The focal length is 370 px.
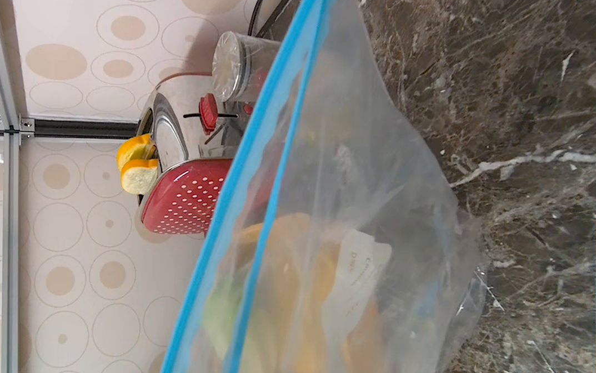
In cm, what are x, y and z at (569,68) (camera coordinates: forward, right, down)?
(31.5, 18.1, -7.6)

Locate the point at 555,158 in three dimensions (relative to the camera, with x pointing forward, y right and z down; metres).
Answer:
(0.322, 0.177, -0.018)

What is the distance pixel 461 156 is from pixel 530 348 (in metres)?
0.150

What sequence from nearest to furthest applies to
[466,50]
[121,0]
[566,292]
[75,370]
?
[566,292] < [466,50] < [121,0] < [75,370]

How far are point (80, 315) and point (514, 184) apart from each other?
2.537 ft

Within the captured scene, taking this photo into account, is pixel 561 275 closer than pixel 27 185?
Yes

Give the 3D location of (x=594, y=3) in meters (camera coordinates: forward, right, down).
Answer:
(0.304, 0.188, -0.113)

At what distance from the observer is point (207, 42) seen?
0.682 meters

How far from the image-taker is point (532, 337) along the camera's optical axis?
1.094 ft

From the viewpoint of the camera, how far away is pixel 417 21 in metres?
0.406

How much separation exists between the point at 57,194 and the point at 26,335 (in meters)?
0.286

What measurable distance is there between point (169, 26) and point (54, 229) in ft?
1.578

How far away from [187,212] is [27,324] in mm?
440

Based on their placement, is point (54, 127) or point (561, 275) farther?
point (54, 127)

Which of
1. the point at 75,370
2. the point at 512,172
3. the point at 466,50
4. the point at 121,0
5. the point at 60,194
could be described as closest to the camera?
the point at 512,172

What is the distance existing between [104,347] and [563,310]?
76.1 centimetres

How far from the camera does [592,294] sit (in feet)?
1.005

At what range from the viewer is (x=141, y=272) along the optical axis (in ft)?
2.676

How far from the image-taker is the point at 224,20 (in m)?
0.642

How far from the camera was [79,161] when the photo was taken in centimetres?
79.7

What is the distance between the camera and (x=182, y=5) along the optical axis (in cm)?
58.2

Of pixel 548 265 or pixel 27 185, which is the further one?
pixel 27 185

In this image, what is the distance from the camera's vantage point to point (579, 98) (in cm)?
31.1
